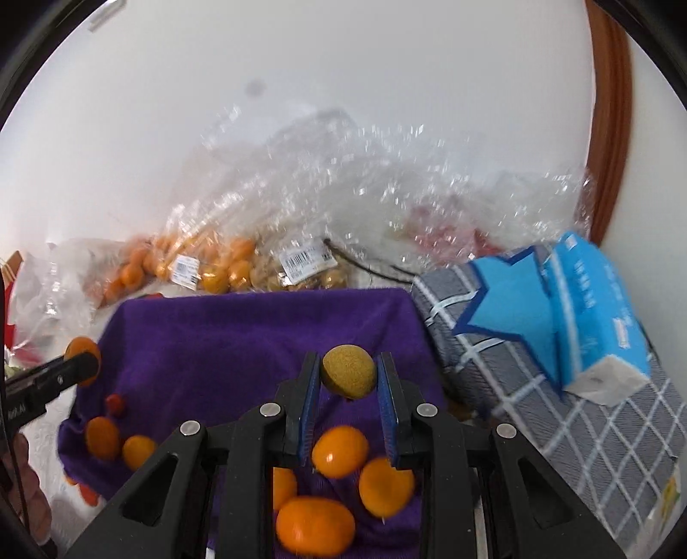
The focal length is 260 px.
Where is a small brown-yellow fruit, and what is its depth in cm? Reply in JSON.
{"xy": [349, 372], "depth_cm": 11.1}
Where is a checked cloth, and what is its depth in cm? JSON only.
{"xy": [558, 409], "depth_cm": 12.9}
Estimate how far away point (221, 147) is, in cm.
28.3
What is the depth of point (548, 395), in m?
0.137
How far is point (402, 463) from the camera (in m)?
0.067
